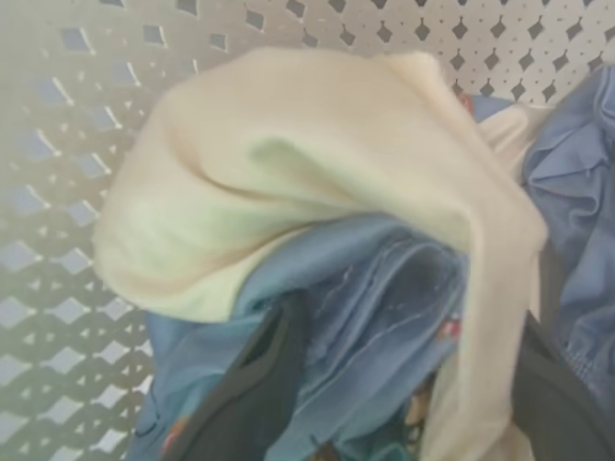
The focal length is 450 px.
Question: I want to know how far the point at (x=520, y=151) is from the camera.
(A) 14.5 cm
(B) 23.2 cm
Answer: (A)

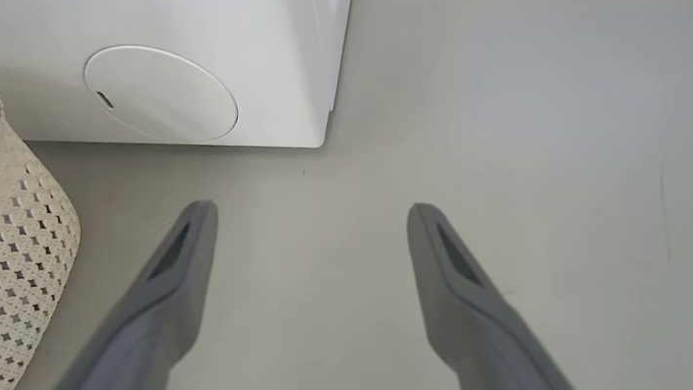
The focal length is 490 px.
Question: I want to know how far the point at (x=403, y=98) is from the camera.
(A) 36.5 cm
(B) 20.3 cm
(C) 11.3 cm
(D) 6.3 cm
Answer: (A)

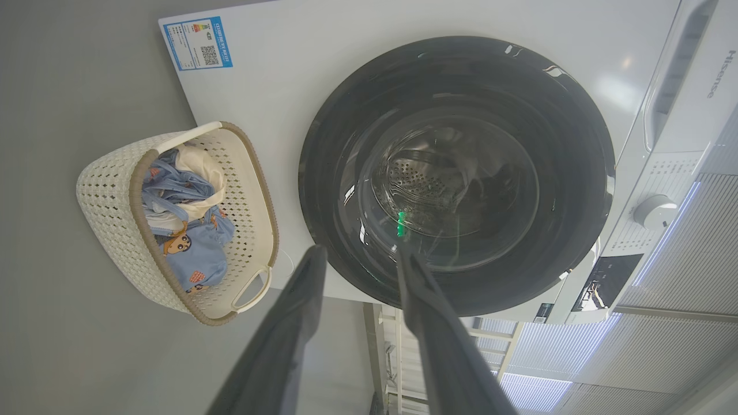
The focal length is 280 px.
Question: I want to know how far the point at (x=144, y=348) is from the camera.
(A) 21.6 cm
(B) 10.5 cm
(C) 44.6 cm
Answer: (C)

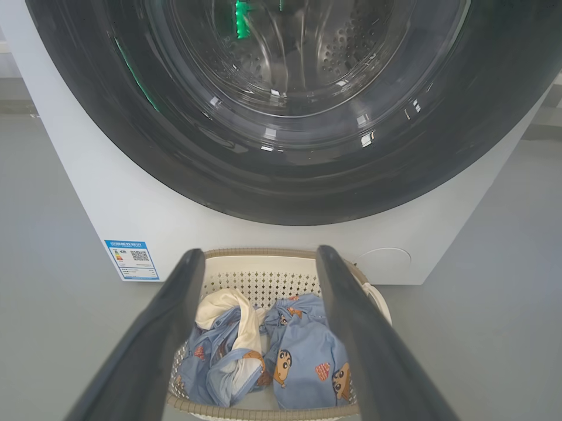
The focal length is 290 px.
Question: I want to know how far the point at (x=534, y=151) is from the camera.
(A) 192.0 cm
(B) 110.0 cm
(C) 335.1 cm
(D) 63.0 cm
Answer: (B)

